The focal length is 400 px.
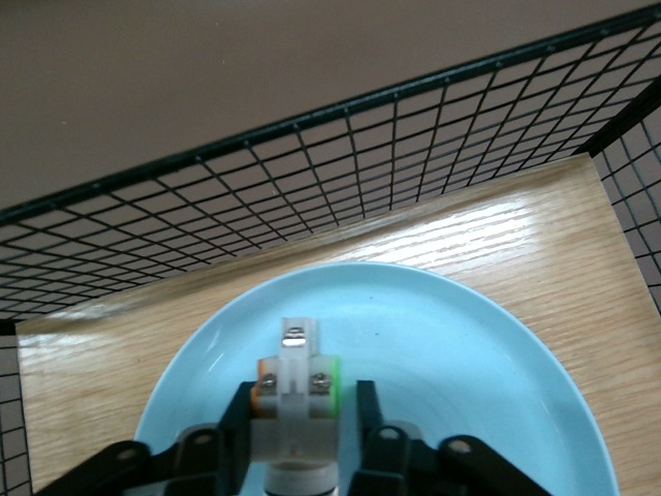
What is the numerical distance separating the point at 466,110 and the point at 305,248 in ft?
0.809

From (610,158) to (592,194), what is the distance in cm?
3.6

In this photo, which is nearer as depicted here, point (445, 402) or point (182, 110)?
point (445, 402)

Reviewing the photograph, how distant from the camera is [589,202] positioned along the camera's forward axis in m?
0.190

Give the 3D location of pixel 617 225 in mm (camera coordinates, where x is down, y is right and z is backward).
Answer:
(-13, 134, -187)

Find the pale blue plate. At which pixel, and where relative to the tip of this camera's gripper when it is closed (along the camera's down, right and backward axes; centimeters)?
[465,362], offset (-1.8, 6.4, 0.3)

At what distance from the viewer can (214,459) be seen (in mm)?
105

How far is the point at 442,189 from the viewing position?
195 millimetres

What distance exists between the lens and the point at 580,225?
0.188m

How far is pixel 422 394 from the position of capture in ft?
0.533

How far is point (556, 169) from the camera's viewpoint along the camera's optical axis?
0.639 ft

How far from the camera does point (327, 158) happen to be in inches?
14.30

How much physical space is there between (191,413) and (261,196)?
0.230 m

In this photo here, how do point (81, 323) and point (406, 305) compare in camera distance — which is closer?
point (406, 305)

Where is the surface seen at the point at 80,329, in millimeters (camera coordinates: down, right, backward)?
(38, -124, -195)

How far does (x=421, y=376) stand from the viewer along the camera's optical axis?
0.537ft

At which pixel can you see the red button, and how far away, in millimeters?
[254, 400], 149 millimeters

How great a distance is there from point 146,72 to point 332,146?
0.207m

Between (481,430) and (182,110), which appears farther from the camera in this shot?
(182,110)
